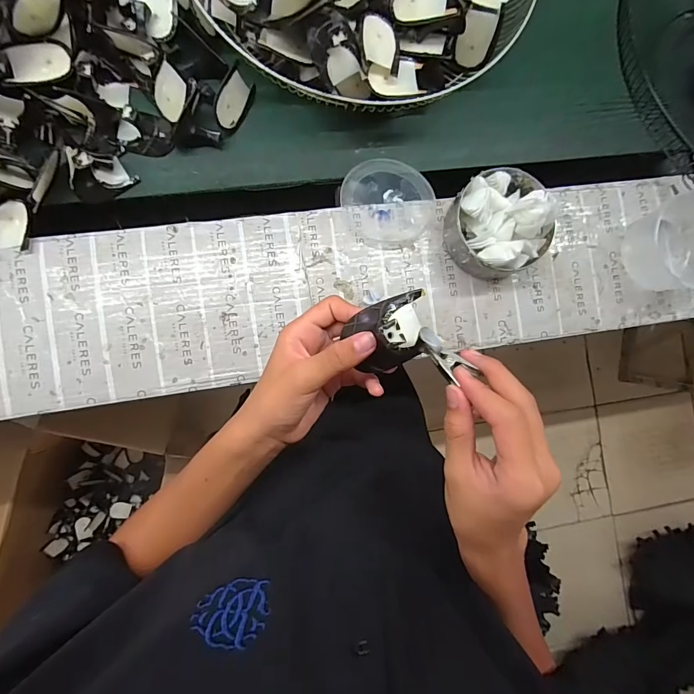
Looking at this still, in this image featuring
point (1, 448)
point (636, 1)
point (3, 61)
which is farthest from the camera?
point (1, 448)

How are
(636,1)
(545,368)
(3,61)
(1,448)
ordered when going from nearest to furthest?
(3,61), (636,1), (1,448), (545,368)

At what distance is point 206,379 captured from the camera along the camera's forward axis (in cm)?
45.3

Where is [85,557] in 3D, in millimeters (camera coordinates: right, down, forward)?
(-209, 167, 310)

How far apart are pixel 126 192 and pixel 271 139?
0.623ft

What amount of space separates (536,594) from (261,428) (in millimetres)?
1333

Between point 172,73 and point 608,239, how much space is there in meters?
0.577

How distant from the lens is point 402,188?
19.55 inches

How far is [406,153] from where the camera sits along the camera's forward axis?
0.509 metres

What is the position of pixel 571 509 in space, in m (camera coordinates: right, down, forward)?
(0.828, 0.598, 1.434)

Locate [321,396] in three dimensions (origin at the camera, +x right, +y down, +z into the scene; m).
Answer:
(-0.022, 0.043, 0.337)

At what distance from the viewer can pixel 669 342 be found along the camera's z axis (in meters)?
1.457

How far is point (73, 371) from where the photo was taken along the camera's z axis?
436 mm

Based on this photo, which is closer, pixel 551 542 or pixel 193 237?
pixel 193 237

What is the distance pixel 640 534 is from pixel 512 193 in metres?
1.548

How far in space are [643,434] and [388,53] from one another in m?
1.649

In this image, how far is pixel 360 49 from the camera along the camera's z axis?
41.7 centimetres

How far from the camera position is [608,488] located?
1.432m

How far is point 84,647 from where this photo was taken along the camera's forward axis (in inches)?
8.23

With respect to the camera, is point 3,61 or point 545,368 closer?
point 3,61

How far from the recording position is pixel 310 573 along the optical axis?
25.1 centimetres

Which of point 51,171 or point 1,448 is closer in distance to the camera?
point 51,171

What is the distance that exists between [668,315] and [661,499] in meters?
1.331
